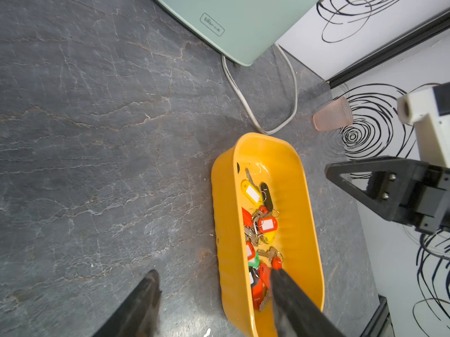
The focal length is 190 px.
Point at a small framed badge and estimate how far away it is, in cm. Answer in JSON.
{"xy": [212, 24], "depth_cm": 27.8}
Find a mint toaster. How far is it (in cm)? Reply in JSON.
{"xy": [254, 29], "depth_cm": 28.3}
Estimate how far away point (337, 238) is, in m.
0.491
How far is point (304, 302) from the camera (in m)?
0.070
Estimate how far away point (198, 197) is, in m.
0.253
